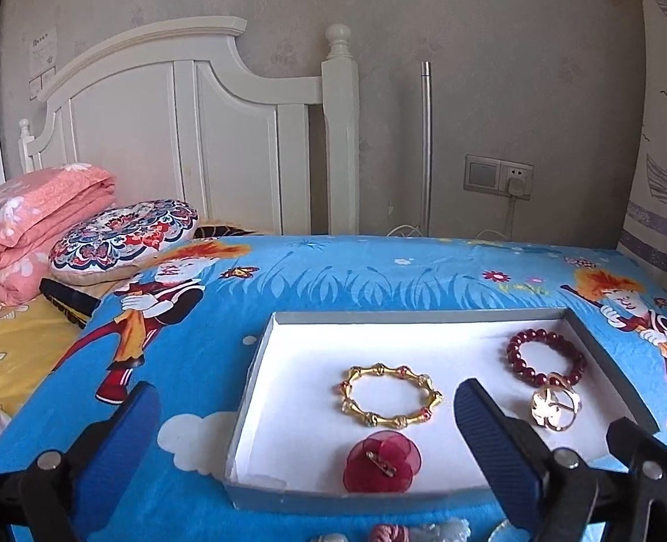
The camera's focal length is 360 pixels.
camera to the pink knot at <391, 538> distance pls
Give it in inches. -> That's 5.5 inches.
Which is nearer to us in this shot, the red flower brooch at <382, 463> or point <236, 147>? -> The red flower brooch at <382, 463> is in front.
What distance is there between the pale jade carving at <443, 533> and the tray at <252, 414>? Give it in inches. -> approx 5.5 inches
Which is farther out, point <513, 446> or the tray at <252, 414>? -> I think the tray at <252, 414>.
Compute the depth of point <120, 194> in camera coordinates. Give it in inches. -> Maybe 41.5 inches.
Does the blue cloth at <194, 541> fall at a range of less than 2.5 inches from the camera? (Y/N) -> N
